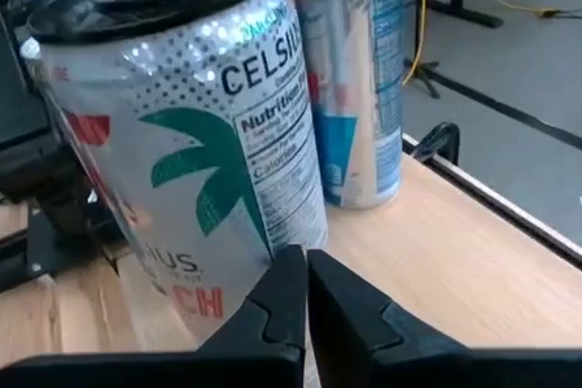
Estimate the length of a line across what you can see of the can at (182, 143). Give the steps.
Physical size ≈ 6.2 cm
Opposite edges: (97, 183), (306, 87)
Size in the image = sqrt((306 - 97)^2 + (183 - 87)^2) = 230 px
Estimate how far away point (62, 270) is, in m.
0.468
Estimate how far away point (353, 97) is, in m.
0.199
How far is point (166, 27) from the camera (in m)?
0.084
